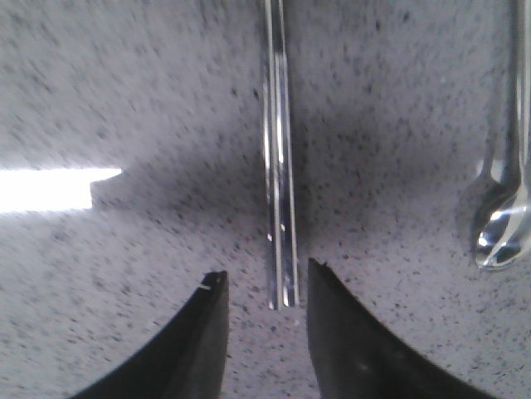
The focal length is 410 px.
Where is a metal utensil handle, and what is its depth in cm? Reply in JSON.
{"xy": [283, 278], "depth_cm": 19.1}
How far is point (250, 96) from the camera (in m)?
0.170
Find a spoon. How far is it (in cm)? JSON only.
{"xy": [504, 240], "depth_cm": 20.0}
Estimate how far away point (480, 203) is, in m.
0.201
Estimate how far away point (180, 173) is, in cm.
17.1
